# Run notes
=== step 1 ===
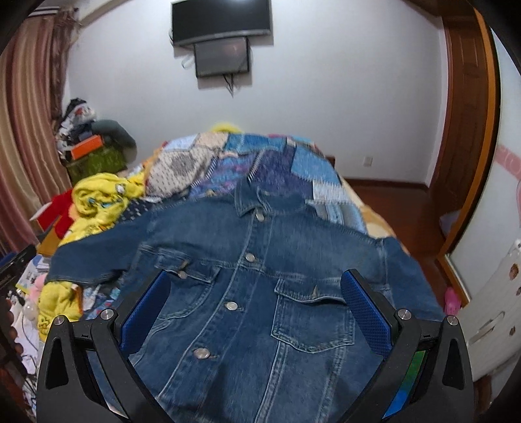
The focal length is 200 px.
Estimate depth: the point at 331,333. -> 22.0 cm
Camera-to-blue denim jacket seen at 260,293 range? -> 30.1 cm
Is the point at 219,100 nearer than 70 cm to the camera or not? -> nope
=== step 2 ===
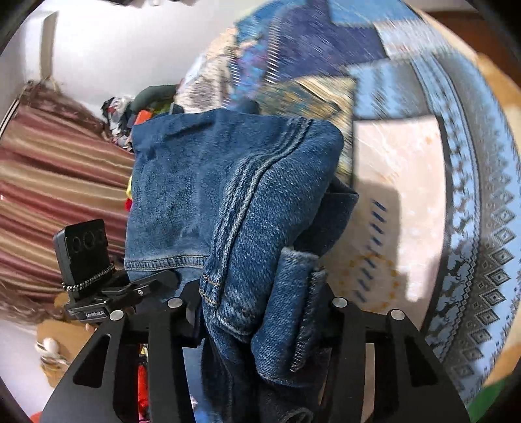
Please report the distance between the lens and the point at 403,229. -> 10.9 cm
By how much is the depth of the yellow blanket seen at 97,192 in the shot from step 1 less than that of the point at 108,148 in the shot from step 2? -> 94.7 cm
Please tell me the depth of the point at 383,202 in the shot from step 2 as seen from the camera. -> 12.4 cm
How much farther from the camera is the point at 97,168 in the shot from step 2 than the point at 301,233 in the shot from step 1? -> 101.3 cm
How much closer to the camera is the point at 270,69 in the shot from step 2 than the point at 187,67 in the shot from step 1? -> 89.6 cm
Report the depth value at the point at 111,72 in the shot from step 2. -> 107.9 cm
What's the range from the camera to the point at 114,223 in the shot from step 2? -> 146.7 cm
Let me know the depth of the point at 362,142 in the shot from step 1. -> 146.4 cm
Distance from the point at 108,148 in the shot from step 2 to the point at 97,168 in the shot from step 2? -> 19.9 cm
